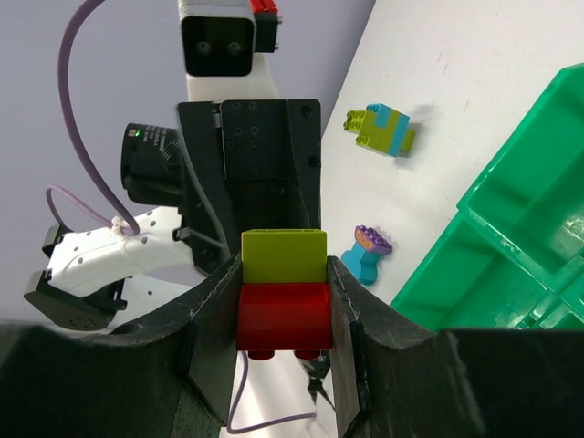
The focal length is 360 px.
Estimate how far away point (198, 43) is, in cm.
20.3
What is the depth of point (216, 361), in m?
0.093
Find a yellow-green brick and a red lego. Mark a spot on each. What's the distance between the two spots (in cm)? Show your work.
Yellow-green brick: at (276, 255), depth ≈ 13.2 cm
Red lego: at (280, 317), depth ≈ 11.8 cm
Difference across the image ≈ 1.9 cm
Depth difference = 13.2 − 11.8 = 1.4 cm
Straight-line distance = √(difference across the image² + depth difference²) = √(1.9² + 1.4²) = 2.4 cm
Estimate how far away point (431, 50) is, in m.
0.554
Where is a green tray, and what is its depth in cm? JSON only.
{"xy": [504, 268], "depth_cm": 36.9}
